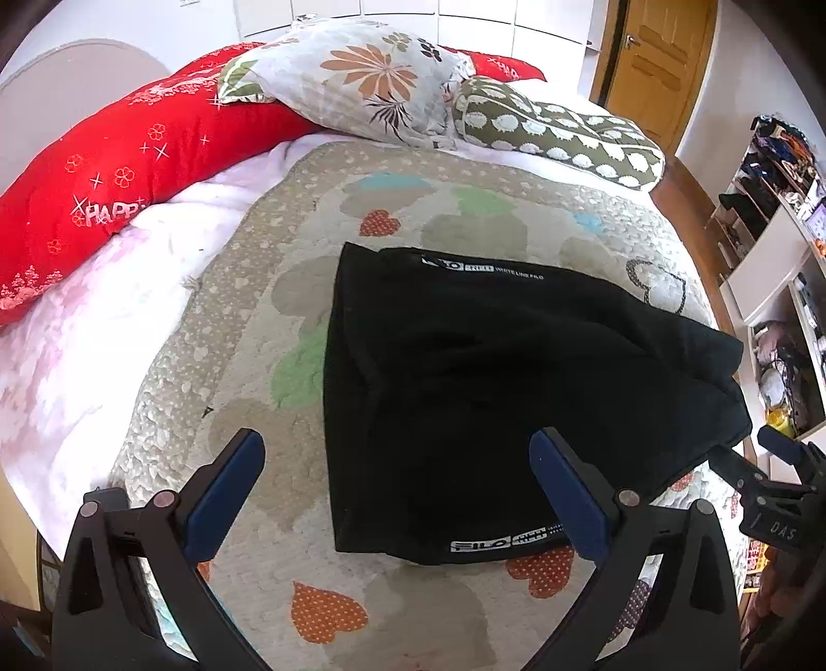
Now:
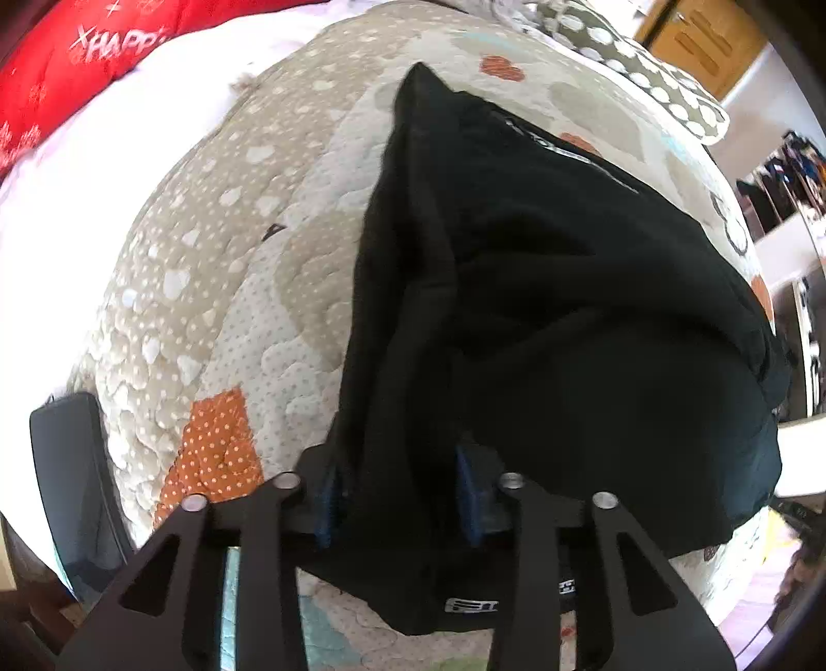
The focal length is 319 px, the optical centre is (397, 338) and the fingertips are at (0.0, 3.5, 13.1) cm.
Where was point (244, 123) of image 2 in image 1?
[192, 324]
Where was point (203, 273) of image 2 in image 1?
[175, 434]
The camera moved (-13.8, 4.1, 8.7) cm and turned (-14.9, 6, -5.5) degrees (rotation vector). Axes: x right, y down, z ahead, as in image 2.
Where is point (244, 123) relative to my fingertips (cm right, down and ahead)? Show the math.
Match in image 1: (192, 324)
Lens distortion: too large to triangulate
Depth by eye ~ 16.7 cm
Right of the camera ~ -10.8 cm
Down from the camera ~ -15.1 cm
Offset = (right, down, depth) - fingertips = (-10.8, -15.1, 16.7) - (0.0, 3.5, 13.1) = (-10.8, -18.6, 3.6) cm
Would closing now pinch that exact spot? no
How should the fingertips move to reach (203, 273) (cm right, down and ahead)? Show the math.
Match in image 1: (175, 434)
Lens distortion: too large to triangulate
Depth by eye ~ 13.8 cm
Right of the camera ~ -9.9 cm
Down from the camera ~ -3.3 cm
Offset = (right, down, depth) - fingertips = (-9.9, -3.3, 13.8) - (0.0, 3.5, 13.1) = (-9.9, -6.8, 0.7) cm
Would closing now pinch that exact spot? no
